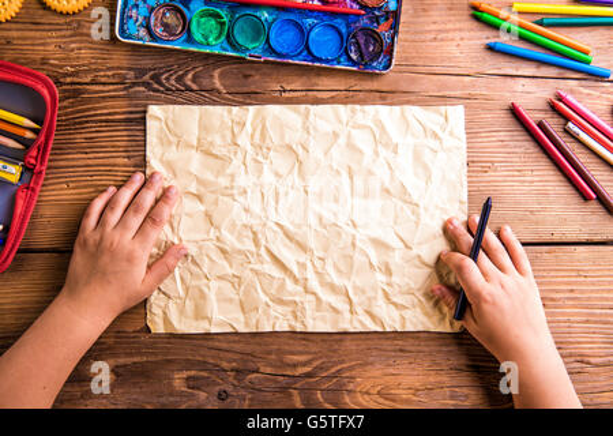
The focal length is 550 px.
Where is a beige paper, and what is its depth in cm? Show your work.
Location: (305, 217)
Edge pixels: (164, 230), (466, 203)
Size in the image = √((466 − 164)² + (230 − 203)²) = 303 px
True size ≈ 28.3 cm
Distance = focal length × true size ÷ size in the image = 550 × 28.3 ÷ 303 = 51.4 cm
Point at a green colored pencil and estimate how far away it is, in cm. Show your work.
Location: (533, 37)
Edge pixels: (473, 12), (590, 61)
Size in the image = √((590 − 473)² + (61 − 12)²) = 127 px
True size ≈ 12.1 cm
Distance = focal length × true size ÷ size in the image = 550 × 12.1 ÷ 127 = 52.4 cm
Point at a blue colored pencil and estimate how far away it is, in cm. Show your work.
Location: (474, 255)
Edge pixels: (458, 320), (489, 196)
Size in the image = √((489 − 458)² + (320 − 196)²) = 128 px
True size ≈ 11.6 cm
Distance = focal length × true size ÷ size in the image = 550 × 11.6 ÷ 128 = 49.8 cm
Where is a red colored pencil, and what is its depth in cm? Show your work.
Location: (553, 151)
Edge pixels: (511, 104), (593, 199)
Size in the image = √((593 − 511)² + (199 − 104)²) = 125 px
True size ≈ 12.0 cm
Distance = focal length × true size ÷ size in the image = 550 × 12.0 ÷ 125 = 52.8 cm
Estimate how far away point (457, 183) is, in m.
0.517
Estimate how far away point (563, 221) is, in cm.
52.4
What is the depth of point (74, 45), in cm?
51.3
